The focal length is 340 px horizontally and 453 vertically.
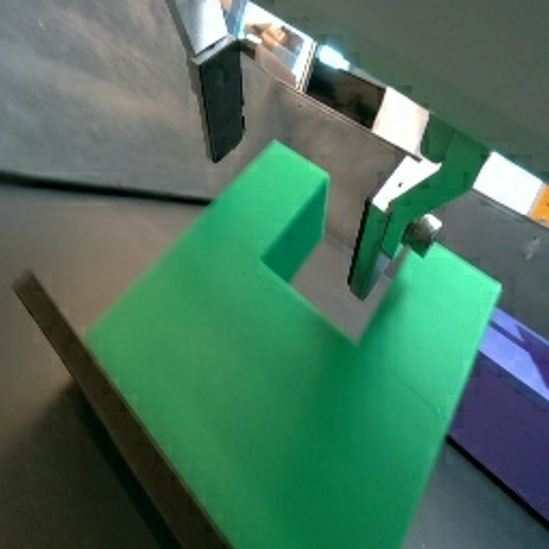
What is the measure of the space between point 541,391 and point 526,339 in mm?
201

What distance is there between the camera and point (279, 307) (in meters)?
0.117

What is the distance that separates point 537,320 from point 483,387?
0.319 m

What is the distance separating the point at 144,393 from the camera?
0.339 feet

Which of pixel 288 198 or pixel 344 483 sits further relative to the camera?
pixel 288 198

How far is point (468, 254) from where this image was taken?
48.7 centimetres

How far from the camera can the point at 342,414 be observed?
0.100 m

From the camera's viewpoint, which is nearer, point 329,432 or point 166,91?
point 329,432

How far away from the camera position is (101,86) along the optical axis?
0.305m

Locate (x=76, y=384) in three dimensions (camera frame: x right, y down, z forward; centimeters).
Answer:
(-7.8, 3.4, 13.5)

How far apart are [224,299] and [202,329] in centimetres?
1.1

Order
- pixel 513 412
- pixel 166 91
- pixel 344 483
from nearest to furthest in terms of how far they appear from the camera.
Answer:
pixel 344 483 < pixel 513 412 < pixel 166 91

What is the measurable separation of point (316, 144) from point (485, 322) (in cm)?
51.8

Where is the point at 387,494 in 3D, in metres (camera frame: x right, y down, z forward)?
(0.032, 0.045, 0.090)

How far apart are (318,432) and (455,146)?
7.0cm

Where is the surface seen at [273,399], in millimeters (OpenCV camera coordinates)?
(2, 29, 102)

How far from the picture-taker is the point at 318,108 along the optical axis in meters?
0.601

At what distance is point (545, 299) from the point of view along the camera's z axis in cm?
44.4

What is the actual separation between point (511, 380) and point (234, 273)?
0.193 meters

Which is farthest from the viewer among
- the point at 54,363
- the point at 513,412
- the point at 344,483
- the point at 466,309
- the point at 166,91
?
the point at 166,91

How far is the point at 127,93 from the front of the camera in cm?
32.8

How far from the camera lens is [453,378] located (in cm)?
10.4

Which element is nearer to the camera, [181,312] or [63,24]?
[181,312]
